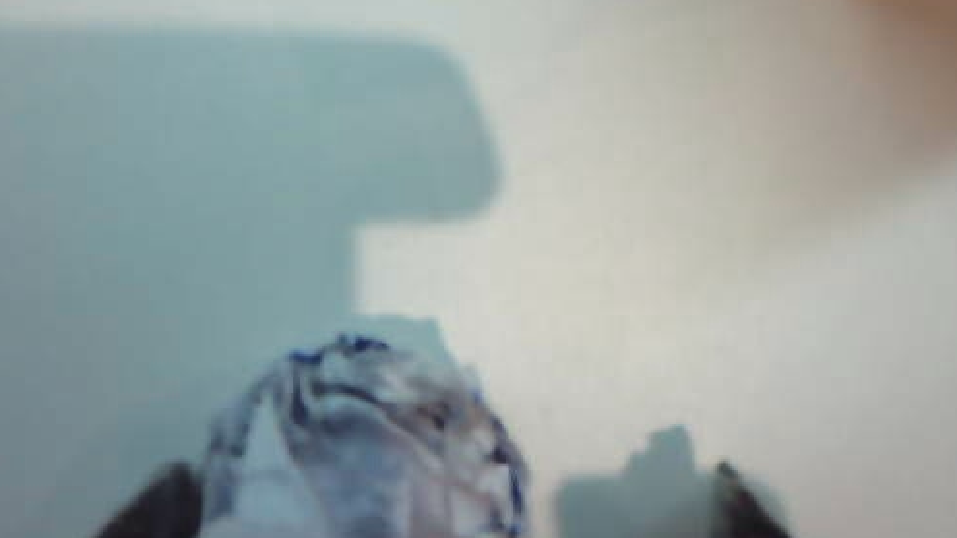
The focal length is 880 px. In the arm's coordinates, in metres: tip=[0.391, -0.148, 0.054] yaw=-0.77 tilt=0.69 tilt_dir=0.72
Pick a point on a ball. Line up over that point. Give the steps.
Ball: at (365, 482)
Where the gripper would land: (451, 499)
Gap right in the picture ≈ -0.008 m
Gap up in the picture ≈ 0.003 m
Picture right, in the arm's axes = (cos(yaw), sin(yaw)) = (cos(-0.77), sin(-0.77)) = (0.718, -0.696)
Picture up, in the arm's axes = (-sin(yaw), cos(yaw)) = (0.696, 0.718)
Move = gap right × picture right + gap up × picture up = -0.008 × (0.718, -0.696) + 0.003 × (0.696, 0.718) = (-0.004, 0.008) m
Goal = tip + move = (0.391, -0.148) + (-0.004, 0.008) = (0.387, -0.140) m
Distance to move = √((-0.004)² + 0.008²) = 0.009 m
Lined up to begin with (within 0.02 m)? 0.009 < 0.02, so yes
